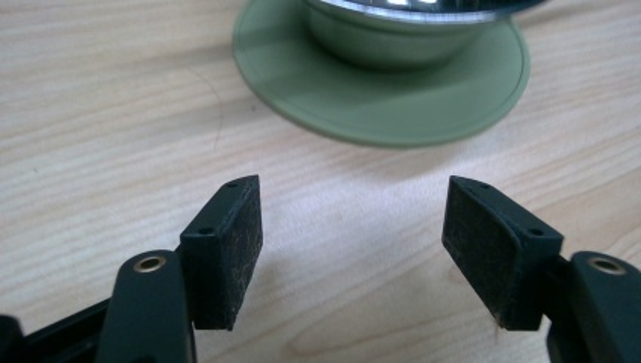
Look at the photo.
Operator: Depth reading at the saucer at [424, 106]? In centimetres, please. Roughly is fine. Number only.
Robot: 15
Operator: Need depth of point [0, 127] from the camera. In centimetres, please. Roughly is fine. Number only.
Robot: 14
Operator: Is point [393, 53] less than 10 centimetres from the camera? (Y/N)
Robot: N
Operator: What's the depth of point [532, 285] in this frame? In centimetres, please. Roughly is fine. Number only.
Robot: 7
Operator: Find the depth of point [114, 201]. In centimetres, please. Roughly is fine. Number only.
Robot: 13
